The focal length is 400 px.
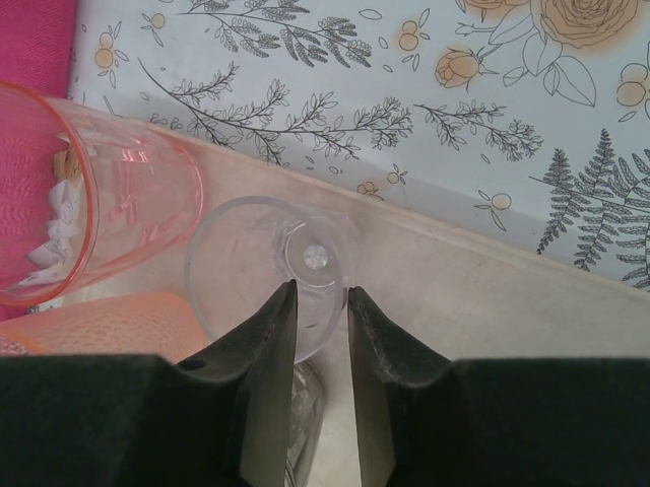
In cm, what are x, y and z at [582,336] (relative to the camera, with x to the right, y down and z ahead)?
(11.8, 4.4, 18.3)

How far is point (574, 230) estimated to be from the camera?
18.1 cm

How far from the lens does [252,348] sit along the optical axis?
0.086 metres

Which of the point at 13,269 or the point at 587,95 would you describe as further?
the point at 13,269

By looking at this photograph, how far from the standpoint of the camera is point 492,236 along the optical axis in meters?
0.190

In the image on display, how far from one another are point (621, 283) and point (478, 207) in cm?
7.0

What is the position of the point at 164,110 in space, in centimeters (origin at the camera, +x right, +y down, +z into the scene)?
(-9.4, -7.6, 22.9)

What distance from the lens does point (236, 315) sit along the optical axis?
236 millimetres

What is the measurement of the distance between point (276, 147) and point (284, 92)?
0.093 ft

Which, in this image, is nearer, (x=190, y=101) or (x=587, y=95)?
(x=587, y=95)

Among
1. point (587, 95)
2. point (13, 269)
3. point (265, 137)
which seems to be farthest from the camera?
point (13, 269)

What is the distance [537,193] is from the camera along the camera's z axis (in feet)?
0.600

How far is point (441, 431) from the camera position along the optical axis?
4.3 cm

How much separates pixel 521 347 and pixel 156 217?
18.3 cm

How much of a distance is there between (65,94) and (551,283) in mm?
295

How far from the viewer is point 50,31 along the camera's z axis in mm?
223

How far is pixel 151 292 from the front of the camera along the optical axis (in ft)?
0.752

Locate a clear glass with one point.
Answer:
(244,274)
